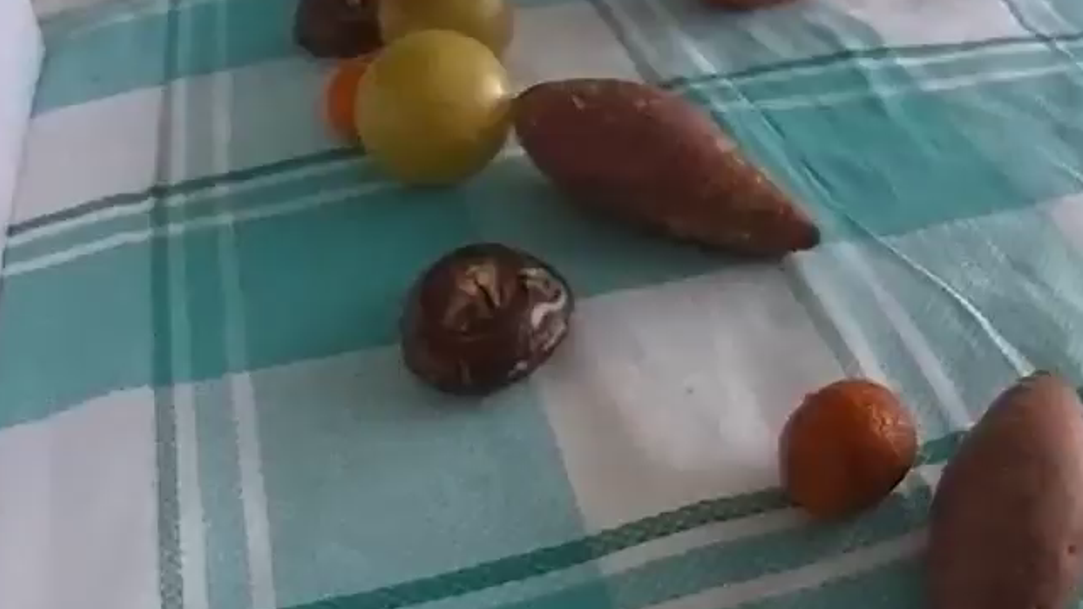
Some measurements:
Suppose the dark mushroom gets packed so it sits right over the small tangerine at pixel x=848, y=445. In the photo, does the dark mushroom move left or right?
right
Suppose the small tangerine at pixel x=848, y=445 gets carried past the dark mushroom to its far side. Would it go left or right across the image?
left
